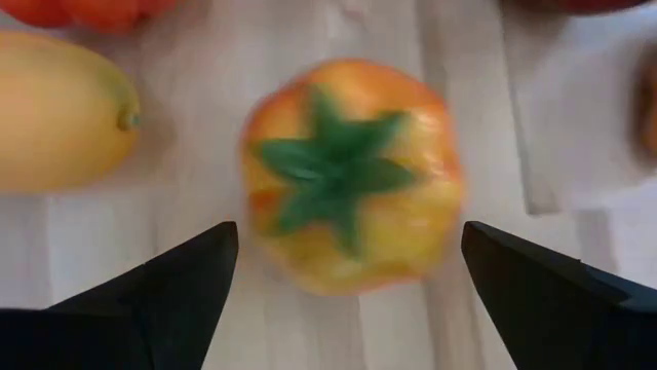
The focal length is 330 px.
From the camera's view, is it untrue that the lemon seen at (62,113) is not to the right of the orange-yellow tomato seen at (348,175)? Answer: no
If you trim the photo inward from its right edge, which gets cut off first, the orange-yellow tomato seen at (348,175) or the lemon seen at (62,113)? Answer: the orange-yellow tomato
